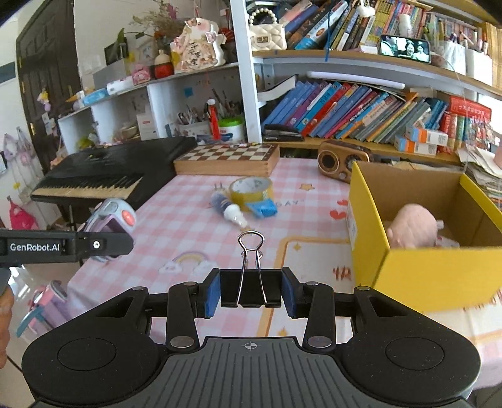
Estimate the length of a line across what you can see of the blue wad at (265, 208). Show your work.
Physical size: about 4.9 cm
Endpoints: (250, 211), (276, 206)
Size in the image = sqrt((276 - 250)^2 + (211 - 206)^2) = 26 px
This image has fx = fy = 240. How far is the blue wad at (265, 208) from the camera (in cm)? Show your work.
Depth = focal length * physical size / size in the image = 240 * 4.9 / 26 = 45.2 cm
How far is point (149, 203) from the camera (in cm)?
54.2
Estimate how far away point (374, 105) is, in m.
0.59
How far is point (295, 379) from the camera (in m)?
0.04
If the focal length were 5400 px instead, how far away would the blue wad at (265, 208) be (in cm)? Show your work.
Depth = focal length * physical size / size in the image = 5400 * 4.9 / 26 = 1017.7 cm
